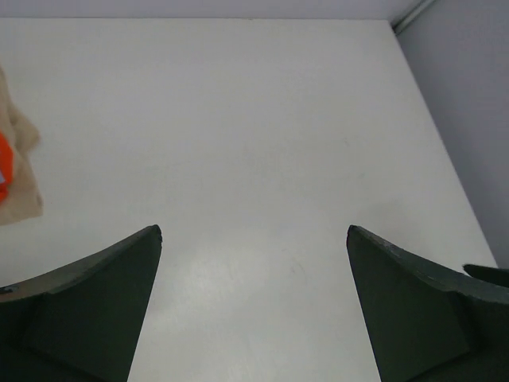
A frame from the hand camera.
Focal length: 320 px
If we only count the gripper's forward direction, how far is the cloth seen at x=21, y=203 from the fingertips?
0.146 metres
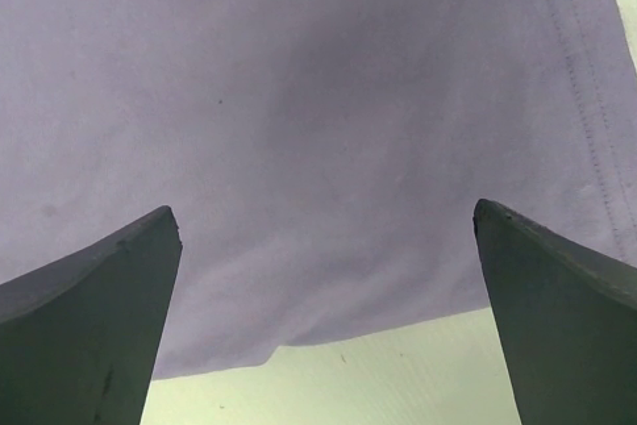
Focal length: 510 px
If we only count the gripper's forward direction, how far is the cloth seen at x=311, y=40 from the fingertips?
0.075 metres
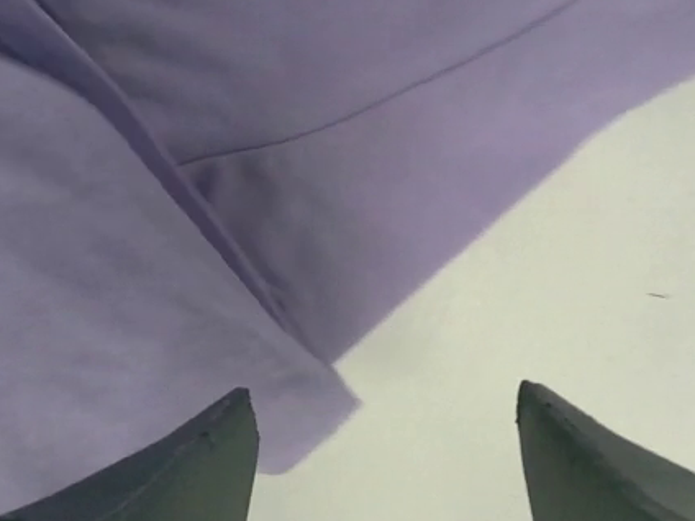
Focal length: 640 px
If we only count the gripper's forward direction, how far is the cloth seen at x=172, y=153 from the fingertips?
0.086 metres
